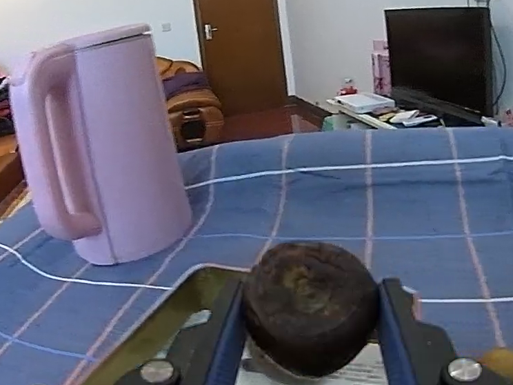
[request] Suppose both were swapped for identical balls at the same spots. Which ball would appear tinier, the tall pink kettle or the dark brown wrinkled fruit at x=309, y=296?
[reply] the tall pink kettle
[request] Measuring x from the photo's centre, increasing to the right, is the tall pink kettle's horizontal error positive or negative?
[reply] negative
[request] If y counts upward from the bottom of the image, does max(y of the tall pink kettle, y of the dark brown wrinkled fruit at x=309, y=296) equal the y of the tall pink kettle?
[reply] yes
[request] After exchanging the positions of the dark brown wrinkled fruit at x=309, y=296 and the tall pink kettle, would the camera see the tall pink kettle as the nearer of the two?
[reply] yes
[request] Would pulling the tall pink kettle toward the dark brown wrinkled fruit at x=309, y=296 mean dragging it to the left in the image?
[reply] no
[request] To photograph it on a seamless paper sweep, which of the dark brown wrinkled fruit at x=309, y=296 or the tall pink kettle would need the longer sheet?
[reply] the tall pink kettle
